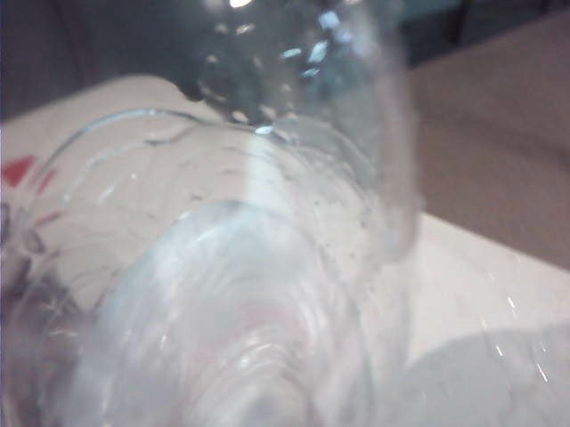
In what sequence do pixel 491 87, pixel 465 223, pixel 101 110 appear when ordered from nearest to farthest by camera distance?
pixel 101 110
pixel 465 223
pixel 491 87

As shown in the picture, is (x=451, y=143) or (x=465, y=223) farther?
(x=451, y=143)

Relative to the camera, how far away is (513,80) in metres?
2.026

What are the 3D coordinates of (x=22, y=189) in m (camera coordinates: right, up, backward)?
(-0.231, 0.019, -0.352)

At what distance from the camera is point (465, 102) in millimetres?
1855

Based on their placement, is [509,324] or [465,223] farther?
[465,223]

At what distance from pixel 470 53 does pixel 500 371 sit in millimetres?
2408

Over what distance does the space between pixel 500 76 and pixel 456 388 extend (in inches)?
87.30

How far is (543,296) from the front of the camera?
0.911 feet

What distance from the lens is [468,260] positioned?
30.1 centimetres

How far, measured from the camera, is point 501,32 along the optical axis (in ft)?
7.978

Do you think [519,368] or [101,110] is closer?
[519,368]

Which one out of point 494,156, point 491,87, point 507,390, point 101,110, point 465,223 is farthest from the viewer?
point 491,87

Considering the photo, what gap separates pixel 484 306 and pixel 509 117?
1767 mm

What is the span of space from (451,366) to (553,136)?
1768mm

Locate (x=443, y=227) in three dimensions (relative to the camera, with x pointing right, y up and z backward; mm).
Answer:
(124, -12, -326)

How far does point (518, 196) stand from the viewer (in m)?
1.381

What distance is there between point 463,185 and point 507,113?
61.3 cm

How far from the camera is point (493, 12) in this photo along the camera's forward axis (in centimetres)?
227.7

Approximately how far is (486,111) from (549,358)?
1.794 metres

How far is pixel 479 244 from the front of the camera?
1.029 feet

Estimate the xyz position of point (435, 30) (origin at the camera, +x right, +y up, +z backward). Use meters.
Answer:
(0.734, 0.916, -2.051)

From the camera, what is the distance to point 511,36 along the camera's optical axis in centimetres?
245.8
